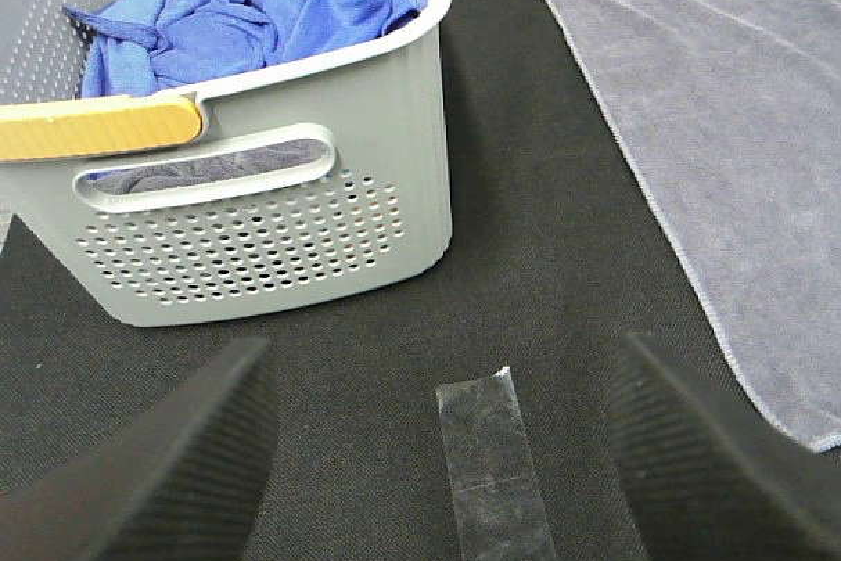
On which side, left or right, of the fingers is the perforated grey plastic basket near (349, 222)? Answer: Left.
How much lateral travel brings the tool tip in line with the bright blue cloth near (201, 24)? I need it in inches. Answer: Roughly 6.6 in left for the bright blue cloth near (201, 24).
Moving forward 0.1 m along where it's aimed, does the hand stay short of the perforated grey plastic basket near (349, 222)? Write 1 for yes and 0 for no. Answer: 1
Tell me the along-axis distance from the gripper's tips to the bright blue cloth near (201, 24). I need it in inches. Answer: 16.3 in.
